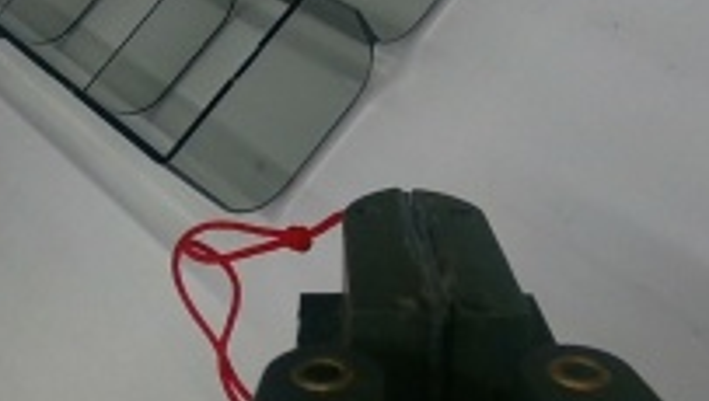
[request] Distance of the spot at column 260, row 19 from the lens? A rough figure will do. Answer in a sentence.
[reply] The spot at column 260, row 19 appears at a camera distance of 23 cm.
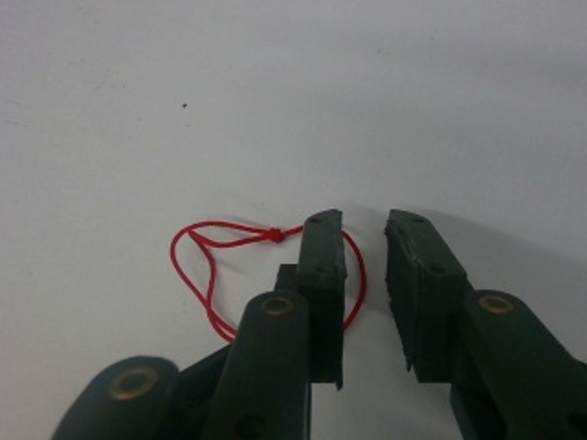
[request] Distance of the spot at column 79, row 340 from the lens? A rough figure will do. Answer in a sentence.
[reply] The spot at column 79, row 340 appears at a camera distance of 14 cm.
